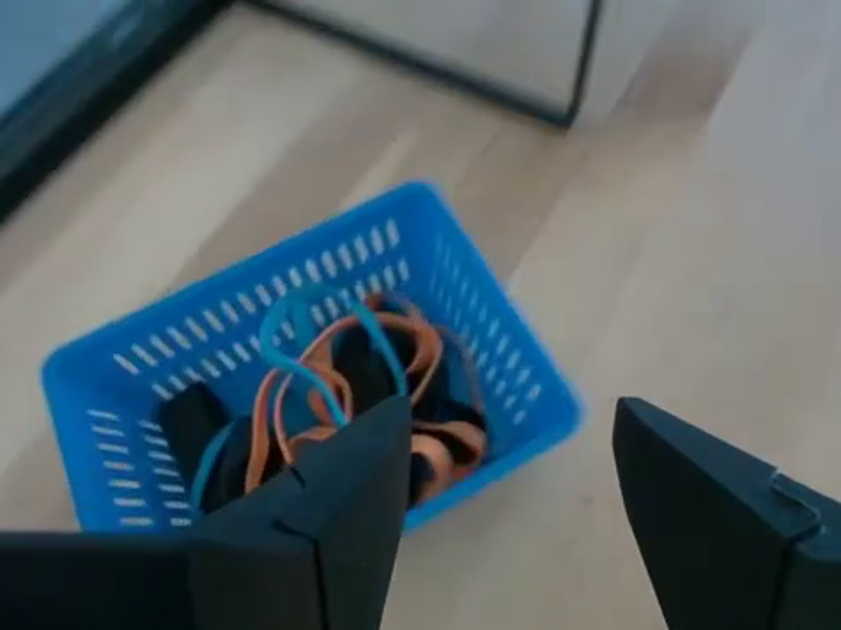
In the gripper's own frame, what is the left/right and up/down move toward the blue plastic tray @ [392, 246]? A rough figure will do.
=> 4 cm to the left, then 0 cm up.
how much further does the gripper need to advance to be level with the blue plastic tray
A rough figure will do.
=> 14 cm.
